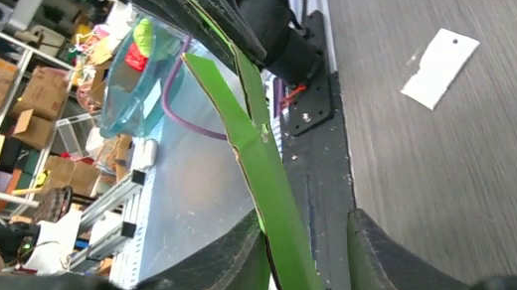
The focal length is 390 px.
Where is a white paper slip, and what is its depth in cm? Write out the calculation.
Position in the image: (448, 51)
Edges: (415, 99), (460, 35)
Size in pixels = sqrt((460 - 415)^2 + (99 - 35)^2) = 78 px
Actual size: about 7.7 cm
Distance from the camera = focal length * actual size / size in pixels = 390 * 7.7 / 78 = 38.5 cm
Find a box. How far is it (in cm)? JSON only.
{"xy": [33, 130], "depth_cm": 329.0}
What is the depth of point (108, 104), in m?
0.914
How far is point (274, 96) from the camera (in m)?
0.574
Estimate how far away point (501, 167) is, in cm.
31.5
